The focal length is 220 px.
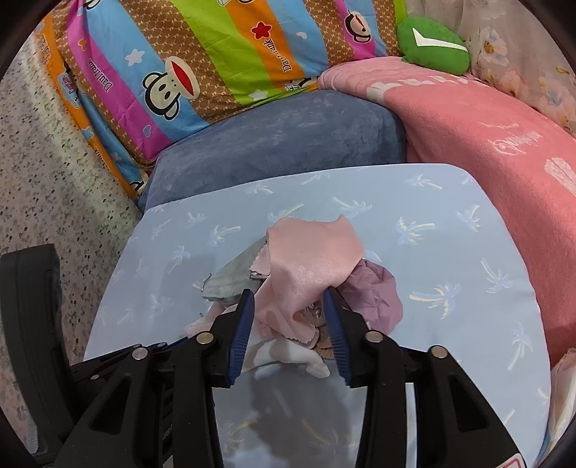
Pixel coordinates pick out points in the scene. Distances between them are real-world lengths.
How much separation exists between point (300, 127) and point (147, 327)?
53.8 centimetres

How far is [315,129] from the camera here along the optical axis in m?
0.493

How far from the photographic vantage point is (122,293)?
298 millimetres

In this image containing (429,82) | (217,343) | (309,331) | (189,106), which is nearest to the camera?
(217,343)

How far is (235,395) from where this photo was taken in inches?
6.76

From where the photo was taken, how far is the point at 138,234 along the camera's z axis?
1.307 feet

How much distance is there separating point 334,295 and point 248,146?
475 millimetres

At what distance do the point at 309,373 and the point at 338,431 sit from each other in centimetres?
6.2

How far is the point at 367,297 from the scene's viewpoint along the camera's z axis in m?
0.121

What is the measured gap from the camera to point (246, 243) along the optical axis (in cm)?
28.7

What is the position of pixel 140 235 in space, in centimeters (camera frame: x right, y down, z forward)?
(-31.1, -1.4, 39.1)

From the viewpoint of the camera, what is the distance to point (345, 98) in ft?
1.910

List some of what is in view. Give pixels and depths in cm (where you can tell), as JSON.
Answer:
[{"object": "blue-grey cushion", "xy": [281, 133], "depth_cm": 51.2}, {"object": "pink blanket", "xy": [486, 119]}, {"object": "pink cloth", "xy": [310, 259], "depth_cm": 12.3}, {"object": "striped monkey-print quilt", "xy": [187, 54]}, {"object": "mauve cloth", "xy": [374, 292], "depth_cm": 12.0}, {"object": "green plush", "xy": [432, 40]}]

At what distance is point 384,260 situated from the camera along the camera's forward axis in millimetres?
222

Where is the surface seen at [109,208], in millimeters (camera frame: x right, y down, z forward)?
(-630, -117, 585)

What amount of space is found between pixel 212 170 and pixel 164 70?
1.477 feet

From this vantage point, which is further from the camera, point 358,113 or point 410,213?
point 358,113

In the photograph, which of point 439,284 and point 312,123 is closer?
point 439,284
